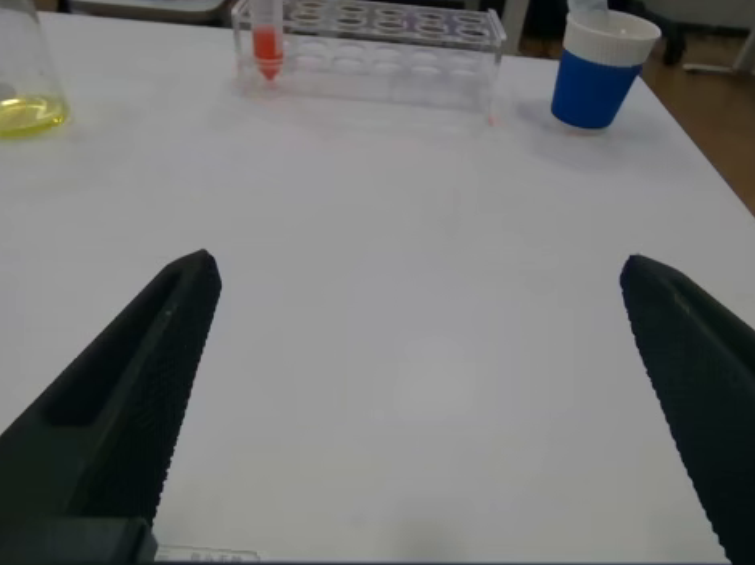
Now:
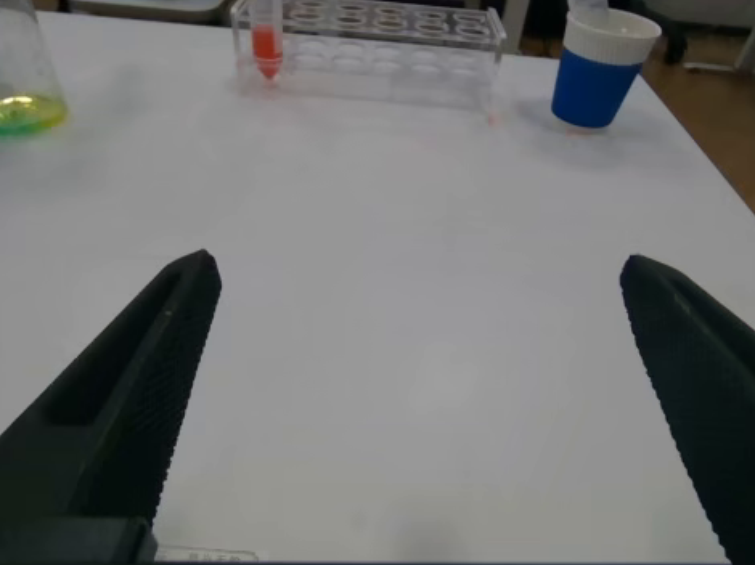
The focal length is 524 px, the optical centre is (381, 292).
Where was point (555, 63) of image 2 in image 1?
[554, 64]
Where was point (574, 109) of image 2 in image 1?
[574, 111]
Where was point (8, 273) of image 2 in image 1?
[9, 274]
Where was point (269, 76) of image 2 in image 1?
[269, 77]
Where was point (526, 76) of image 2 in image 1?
[526, 77]
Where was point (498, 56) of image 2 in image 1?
[498, 58]
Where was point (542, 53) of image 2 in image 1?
[541, 54]
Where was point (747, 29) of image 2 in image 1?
[746, 30]
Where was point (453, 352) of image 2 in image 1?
[454, 352]
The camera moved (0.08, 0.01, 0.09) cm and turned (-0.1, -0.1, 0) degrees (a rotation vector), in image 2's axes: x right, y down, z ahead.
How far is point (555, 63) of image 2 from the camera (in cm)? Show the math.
In image 1: (554, 64)
Lens distortion: small
Without the rotation = (554, 64) rotated by (0.1, 0.1, 0) degrees = (555, 63)
Parallax in x = 555 - 555 = 0 px, too small to triangulate
Depth ≈ 60.4 cm
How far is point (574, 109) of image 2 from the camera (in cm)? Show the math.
In image 1: (574, 111)
Lens distortion: small
Without the rotation = (574, 111) rotated by (0.1, 0.1, 0) degrees = (575, 110)
Parallax in x = 575 - 574 = 1 px, too small to triangulate
Depth ≈ 47.9 cm
